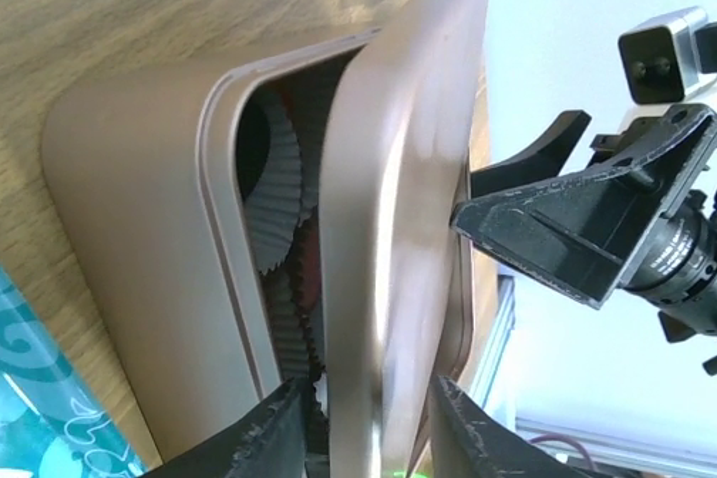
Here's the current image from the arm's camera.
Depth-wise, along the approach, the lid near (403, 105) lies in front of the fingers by 3.1 centimeters.
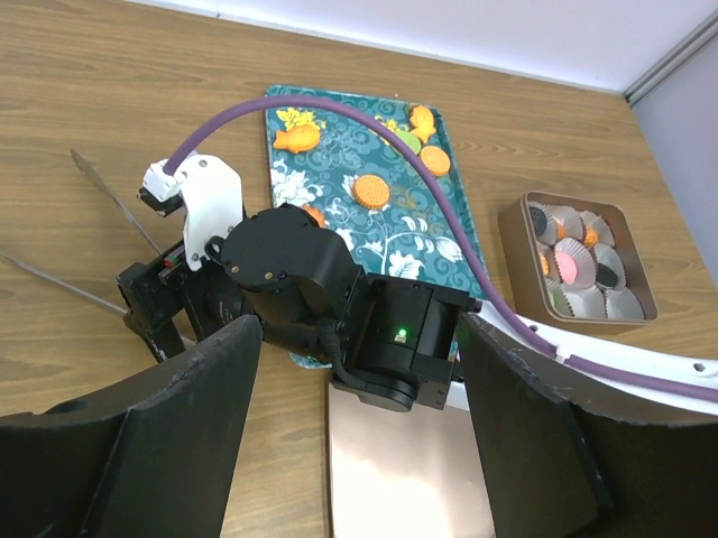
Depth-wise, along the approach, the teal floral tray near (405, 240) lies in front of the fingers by 29.7 centimeters.
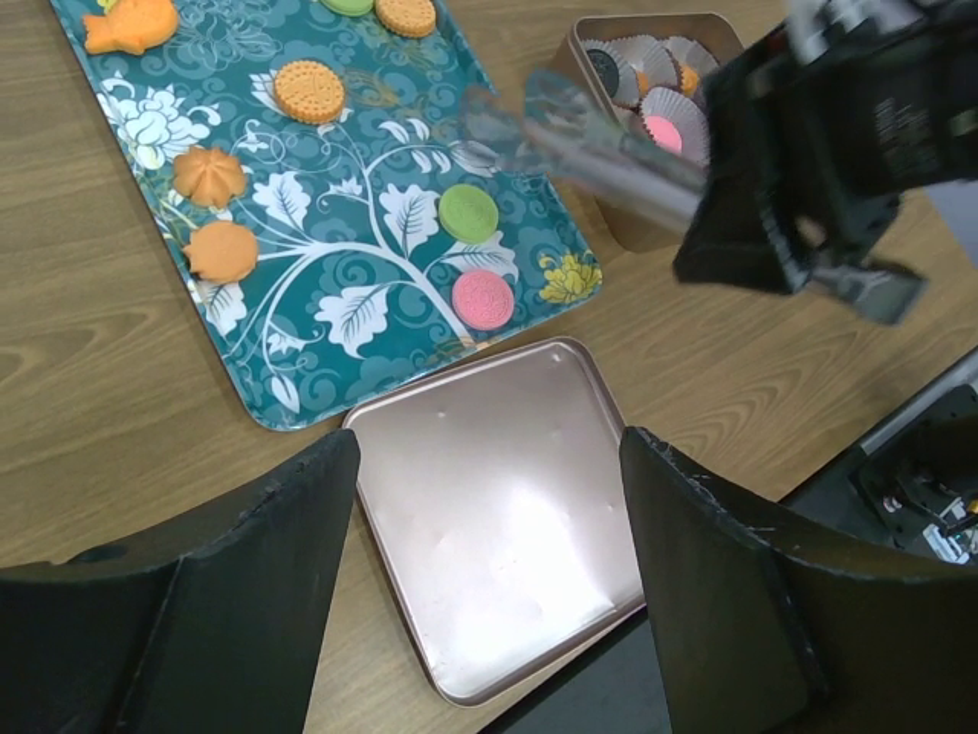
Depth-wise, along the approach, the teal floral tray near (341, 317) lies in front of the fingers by 18.2 centimeters.
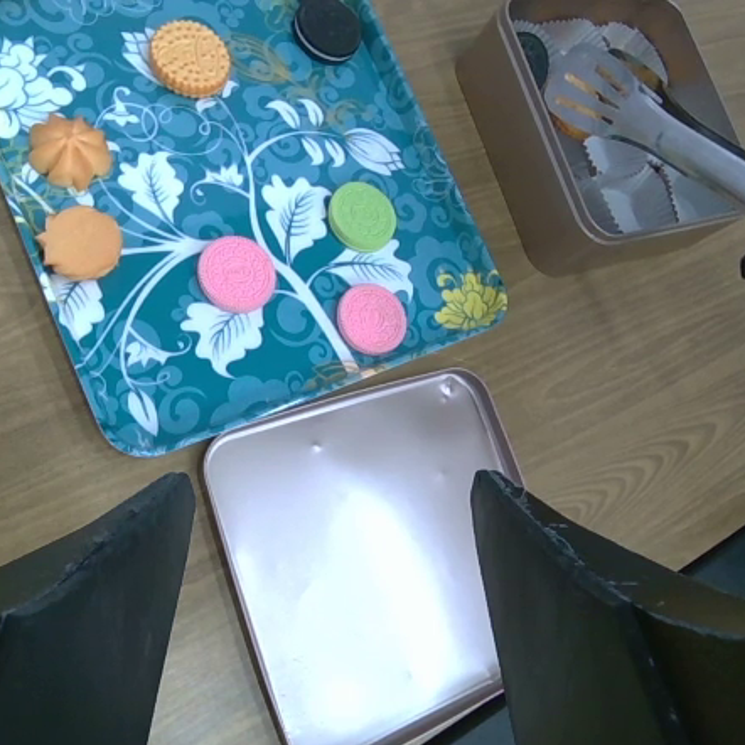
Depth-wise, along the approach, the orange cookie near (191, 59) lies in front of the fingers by 32.3 centimeters.
